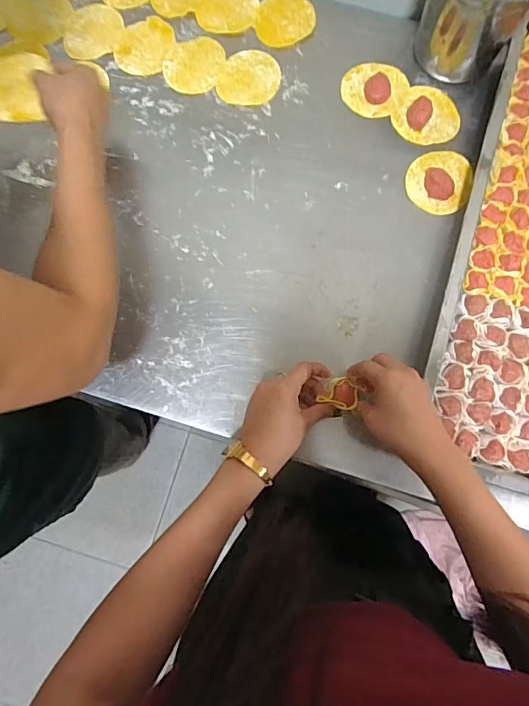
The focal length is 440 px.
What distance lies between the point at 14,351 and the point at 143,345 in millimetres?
229

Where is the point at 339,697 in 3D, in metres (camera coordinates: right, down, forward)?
(0.032, 0.147, 0.192)

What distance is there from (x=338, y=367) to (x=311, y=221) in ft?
0.59

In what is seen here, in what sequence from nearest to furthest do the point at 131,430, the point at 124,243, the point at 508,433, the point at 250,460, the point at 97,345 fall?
the point at 97,345 → the point at 250,460 → the point at 508,433 → the point at 124,243 → the point at 131,430

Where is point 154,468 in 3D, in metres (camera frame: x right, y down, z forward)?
(-0.299, 0.313, 1.219)

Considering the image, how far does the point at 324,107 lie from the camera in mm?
558

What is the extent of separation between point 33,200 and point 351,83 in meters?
0.43

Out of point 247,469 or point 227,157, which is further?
point 227,157

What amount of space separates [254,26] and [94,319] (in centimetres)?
47.8

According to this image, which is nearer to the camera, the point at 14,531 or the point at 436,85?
the point at 14,531

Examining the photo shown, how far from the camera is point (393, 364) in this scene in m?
0.43

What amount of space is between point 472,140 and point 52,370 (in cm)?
57.2

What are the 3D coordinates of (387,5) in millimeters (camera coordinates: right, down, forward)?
(172, -487, 600)

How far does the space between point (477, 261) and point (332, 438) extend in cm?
26.0

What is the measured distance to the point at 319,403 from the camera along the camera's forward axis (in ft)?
1.54

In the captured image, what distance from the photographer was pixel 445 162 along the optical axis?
0.55 metres

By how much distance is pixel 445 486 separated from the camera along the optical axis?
1.194 ft

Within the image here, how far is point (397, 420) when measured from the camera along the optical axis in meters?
0.39

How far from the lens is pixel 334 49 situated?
57.1 cm

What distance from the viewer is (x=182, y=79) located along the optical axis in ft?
1.85

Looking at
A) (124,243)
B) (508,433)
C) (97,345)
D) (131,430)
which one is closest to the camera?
(97,345)

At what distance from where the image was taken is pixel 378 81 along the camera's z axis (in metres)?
0.55
